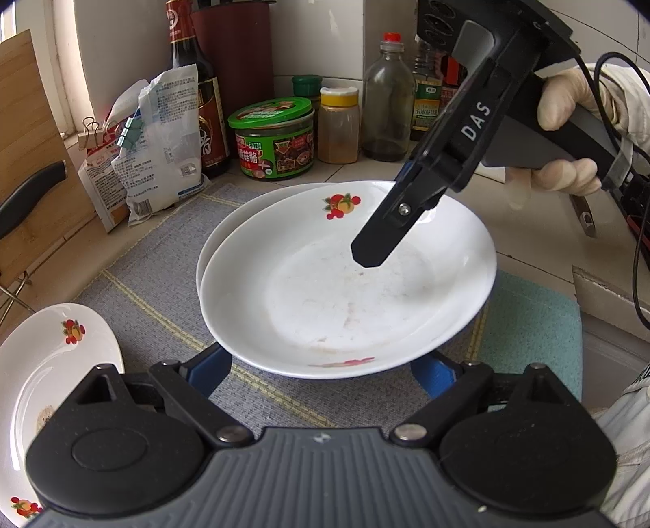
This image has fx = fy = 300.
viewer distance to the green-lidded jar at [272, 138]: 30 centimetres
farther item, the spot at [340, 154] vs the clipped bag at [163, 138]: the spot at [340, 154]
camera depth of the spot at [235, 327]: 14 centimetres
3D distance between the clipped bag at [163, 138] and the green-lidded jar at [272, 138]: 12 centimetres
